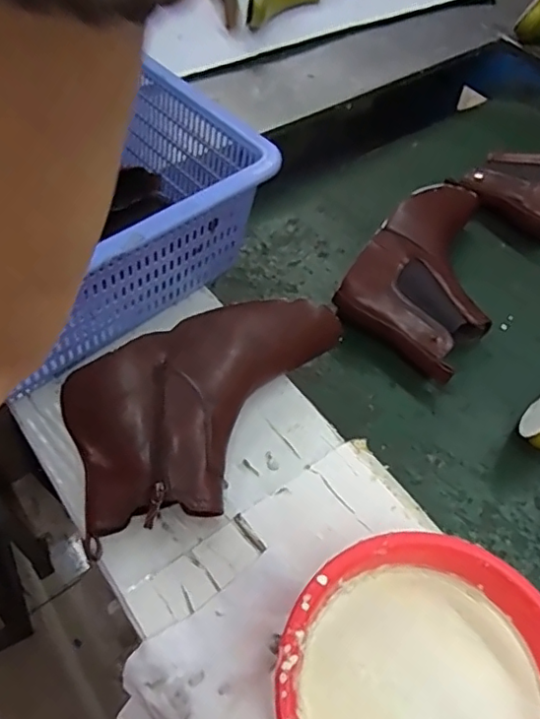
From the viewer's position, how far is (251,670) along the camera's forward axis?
41.5cm

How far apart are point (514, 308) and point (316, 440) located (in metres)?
0.34

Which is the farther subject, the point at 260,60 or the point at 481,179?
the point at 260,60

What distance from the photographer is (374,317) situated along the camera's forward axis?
2.062ft

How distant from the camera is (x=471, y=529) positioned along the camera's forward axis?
526 mm

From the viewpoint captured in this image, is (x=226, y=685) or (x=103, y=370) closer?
(x=226, y=685)

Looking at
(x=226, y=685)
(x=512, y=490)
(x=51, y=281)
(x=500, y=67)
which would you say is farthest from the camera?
(x=500, y=67)

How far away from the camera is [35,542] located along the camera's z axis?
1195 millimetres

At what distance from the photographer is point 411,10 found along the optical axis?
42.63 inches

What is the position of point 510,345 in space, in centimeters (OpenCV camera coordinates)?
(27.6, -1.6, 66.2)

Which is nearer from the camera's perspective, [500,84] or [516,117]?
[516,117]

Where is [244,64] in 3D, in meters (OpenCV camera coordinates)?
(-0.040, -0.474, 0.929)

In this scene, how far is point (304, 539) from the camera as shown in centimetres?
47.8

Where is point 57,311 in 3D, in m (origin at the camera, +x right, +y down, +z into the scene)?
(-0.076, -0.017, 0.208)

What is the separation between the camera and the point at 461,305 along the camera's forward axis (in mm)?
624

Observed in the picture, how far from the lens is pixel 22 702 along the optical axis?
1.05 metres

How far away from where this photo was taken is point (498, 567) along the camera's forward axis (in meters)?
0.40

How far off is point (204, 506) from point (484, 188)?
0.57m

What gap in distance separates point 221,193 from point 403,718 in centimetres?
42.7

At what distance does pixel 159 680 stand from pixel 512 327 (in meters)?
0.52

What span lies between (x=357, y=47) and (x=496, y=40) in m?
0.25

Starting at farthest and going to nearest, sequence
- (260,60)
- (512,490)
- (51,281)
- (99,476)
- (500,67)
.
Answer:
(500,67)
(260,60)
(512,490)
(99,476)
(51,281)

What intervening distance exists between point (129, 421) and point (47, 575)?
33.98 inches
